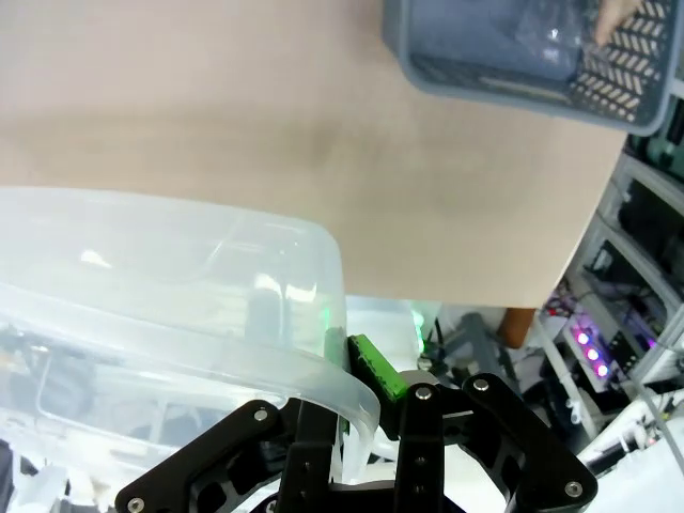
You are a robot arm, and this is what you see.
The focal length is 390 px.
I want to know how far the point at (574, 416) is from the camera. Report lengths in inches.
~53 inches

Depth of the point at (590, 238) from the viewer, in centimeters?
~133 centimeters

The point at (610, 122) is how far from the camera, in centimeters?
~22 centimeters

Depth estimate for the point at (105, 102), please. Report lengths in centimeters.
~29 centimeters

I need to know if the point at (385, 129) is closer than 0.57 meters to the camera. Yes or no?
yes

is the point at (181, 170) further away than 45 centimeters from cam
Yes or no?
no

